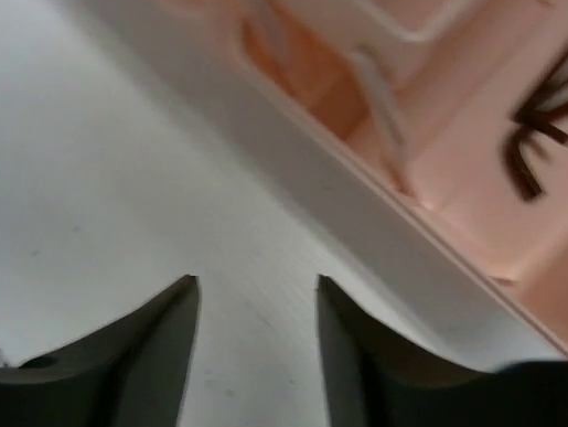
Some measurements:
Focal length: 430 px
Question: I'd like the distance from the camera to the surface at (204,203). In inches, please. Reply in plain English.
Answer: The surface at (204,203) appears at a camera distance of 11.7 in.

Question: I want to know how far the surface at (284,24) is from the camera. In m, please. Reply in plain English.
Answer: Measured from the camera, the surface at (284,24) is 0.182 m away.

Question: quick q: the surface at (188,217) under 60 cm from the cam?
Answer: yes

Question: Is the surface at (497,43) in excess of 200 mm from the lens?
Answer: yes

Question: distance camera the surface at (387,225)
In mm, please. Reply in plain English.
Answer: The range from the camera to the surface at (387,225) is 282 mm.

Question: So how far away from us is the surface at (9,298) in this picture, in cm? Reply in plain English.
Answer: The distance from the camera to the surface at (9,298) is 30.1 cm.

